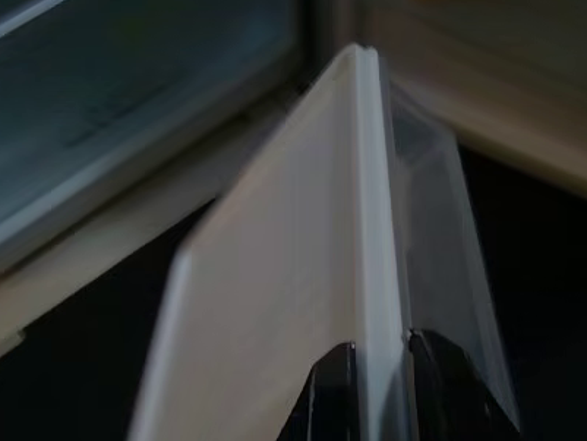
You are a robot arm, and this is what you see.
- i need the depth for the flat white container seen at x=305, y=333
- 161 millimeters
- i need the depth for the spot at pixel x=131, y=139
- 703 millimeters
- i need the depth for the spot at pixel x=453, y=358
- 92 millimeters
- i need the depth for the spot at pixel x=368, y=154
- 151 millimeters
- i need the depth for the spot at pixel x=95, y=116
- 656 millimeters
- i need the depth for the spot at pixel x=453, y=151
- 218 millimeters
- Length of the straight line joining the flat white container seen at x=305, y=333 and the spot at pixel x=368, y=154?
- 51 millimeters
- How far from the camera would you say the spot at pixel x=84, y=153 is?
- 679 millimeters
